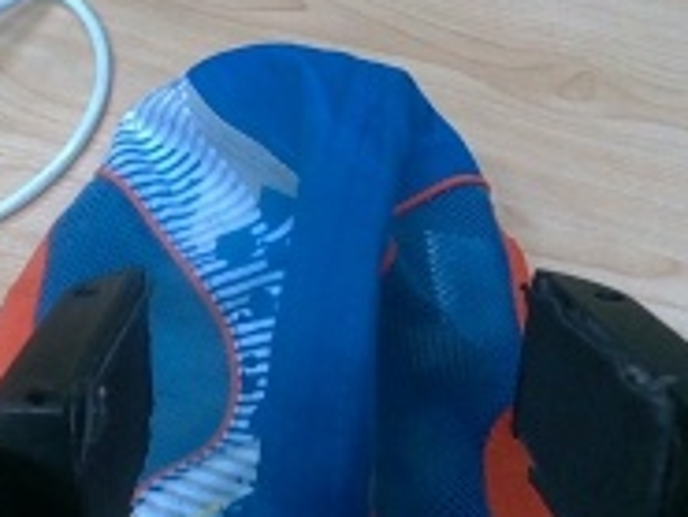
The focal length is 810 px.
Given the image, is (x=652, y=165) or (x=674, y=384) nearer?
(x=674, y=384)

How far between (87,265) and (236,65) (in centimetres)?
6.5

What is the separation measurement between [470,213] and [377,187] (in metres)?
0.042

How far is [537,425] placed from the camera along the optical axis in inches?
3.92

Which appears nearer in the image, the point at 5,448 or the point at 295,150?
the point at 5,448

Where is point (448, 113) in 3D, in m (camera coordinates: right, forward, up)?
(0.035, 0.288, 0.050)

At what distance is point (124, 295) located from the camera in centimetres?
9.7

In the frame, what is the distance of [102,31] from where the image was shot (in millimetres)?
307

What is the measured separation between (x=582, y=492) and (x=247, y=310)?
0.400 ft

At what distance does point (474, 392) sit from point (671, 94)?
0.158m

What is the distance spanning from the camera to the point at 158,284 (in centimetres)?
20.5

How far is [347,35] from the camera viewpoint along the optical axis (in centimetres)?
30.7

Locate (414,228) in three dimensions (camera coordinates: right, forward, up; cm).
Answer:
(1.7, 20.5, 0.7)

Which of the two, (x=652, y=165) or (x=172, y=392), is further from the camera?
(x=652, y=165)

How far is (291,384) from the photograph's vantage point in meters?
0.154

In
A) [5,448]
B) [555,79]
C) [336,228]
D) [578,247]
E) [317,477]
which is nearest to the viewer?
[5,448]

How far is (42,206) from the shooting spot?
0.271m

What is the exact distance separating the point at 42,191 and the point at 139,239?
83mm

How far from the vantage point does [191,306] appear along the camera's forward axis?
0.202m

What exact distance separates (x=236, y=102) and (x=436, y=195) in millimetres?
57

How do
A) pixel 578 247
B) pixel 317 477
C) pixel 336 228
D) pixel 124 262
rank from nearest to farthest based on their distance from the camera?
pixel 317 477, pixel 336 228, pixel 124 262, pixel 578 247

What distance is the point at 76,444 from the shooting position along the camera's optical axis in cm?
7.2

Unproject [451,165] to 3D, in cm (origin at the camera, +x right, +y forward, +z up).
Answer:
(2.8, 22.3, 2.5)
